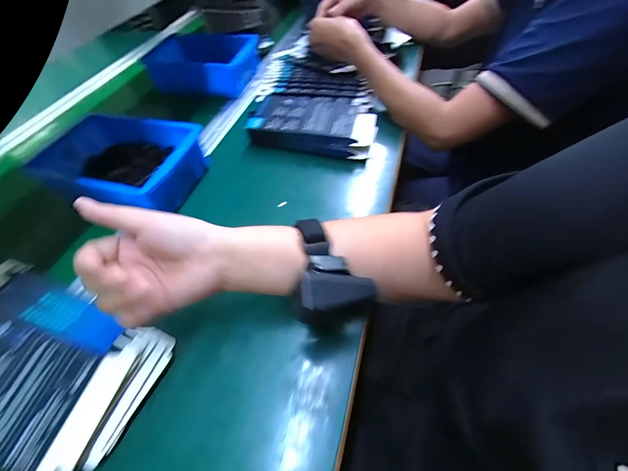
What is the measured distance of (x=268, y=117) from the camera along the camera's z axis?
0.44m

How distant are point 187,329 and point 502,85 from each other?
488 mm

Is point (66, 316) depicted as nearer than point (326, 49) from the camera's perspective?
Yes

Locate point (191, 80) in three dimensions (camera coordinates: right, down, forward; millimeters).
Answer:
(-234, -296, 524)

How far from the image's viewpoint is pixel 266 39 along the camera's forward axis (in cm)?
65.1

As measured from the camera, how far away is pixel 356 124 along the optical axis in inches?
18.63

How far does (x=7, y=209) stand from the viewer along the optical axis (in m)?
0.56

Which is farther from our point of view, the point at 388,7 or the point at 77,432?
the point at 388,7

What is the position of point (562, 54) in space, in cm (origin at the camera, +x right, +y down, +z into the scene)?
(29.1, -21.2, 32.2)

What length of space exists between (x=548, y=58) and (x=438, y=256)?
303 mm

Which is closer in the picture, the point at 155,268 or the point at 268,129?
the point at 155,268

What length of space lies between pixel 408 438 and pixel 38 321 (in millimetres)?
395

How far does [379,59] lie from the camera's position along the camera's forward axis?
1.458ft

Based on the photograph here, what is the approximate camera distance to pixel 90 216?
21.7cm

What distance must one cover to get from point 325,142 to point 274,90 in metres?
0.20

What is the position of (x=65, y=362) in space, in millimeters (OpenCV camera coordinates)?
(-226, 116, 249)

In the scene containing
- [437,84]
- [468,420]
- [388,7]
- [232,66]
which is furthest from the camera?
[437,84]

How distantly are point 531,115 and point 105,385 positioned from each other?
0.58 m

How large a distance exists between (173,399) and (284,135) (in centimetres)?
36.0

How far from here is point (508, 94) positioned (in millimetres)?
366

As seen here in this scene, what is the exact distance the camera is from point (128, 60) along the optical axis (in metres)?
0.65

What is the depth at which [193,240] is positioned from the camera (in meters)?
0.22

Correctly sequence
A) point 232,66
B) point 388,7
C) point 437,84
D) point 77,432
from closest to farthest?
point 77,432 → point 232,66 → point 388,7 → point 437,84
